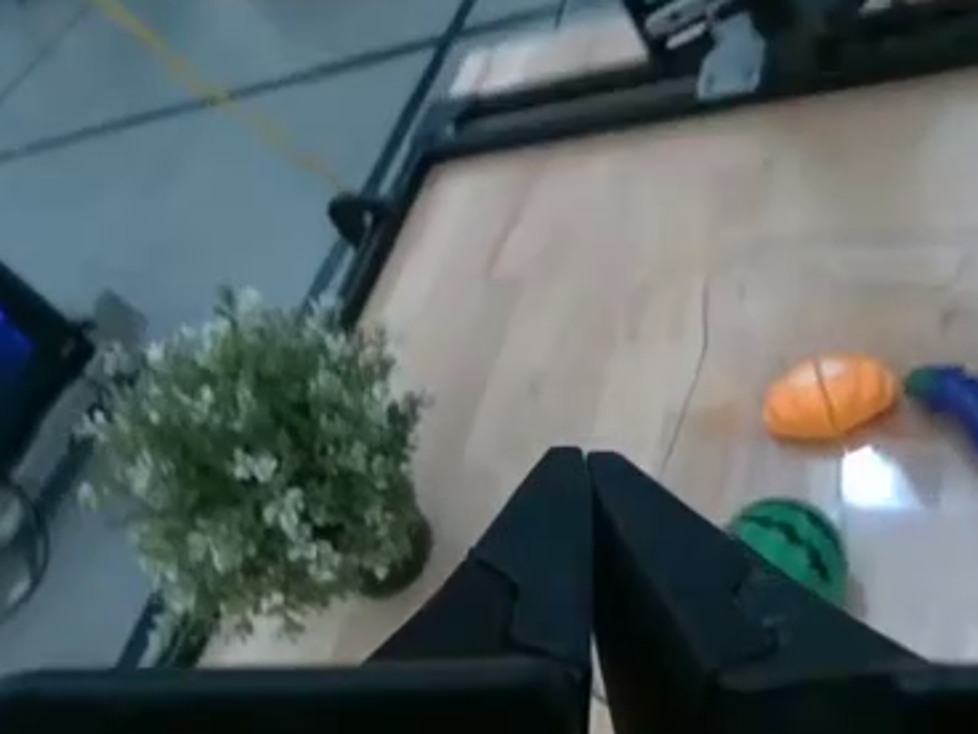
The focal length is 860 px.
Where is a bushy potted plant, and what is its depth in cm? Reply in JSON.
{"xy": [256, 421], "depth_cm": 40.6}
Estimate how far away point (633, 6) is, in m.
0.446
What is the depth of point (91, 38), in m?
4.730
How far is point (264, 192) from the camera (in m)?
2.774
